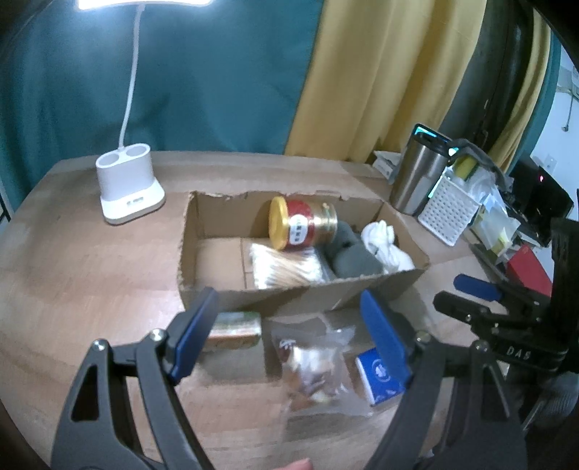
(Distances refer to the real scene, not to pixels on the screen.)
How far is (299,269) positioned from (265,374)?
10.7 centimetres

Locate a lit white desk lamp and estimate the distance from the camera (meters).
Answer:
(127, 188), 0.261 meters

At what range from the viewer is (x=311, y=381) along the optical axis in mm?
137

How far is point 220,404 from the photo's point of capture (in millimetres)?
138

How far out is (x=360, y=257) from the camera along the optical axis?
24.2cm

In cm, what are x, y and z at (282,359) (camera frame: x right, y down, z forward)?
(-0.5, 10.5, 16.4)

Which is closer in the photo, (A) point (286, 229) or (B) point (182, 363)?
(B) point (182, 363)

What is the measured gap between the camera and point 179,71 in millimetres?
292

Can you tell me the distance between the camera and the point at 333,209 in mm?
235

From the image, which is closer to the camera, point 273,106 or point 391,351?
point 391,351

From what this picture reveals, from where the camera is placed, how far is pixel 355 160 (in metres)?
0.567

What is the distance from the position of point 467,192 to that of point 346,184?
0.258 metres

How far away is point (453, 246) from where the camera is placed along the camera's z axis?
0.374 m

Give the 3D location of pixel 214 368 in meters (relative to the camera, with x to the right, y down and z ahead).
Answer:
(-0.065, 0.118, 0.160)

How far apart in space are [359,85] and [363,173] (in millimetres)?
223

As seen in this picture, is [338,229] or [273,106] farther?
[273,106]

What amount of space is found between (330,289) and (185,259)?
0.414 ft

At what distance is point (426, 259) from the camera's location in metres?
0.224
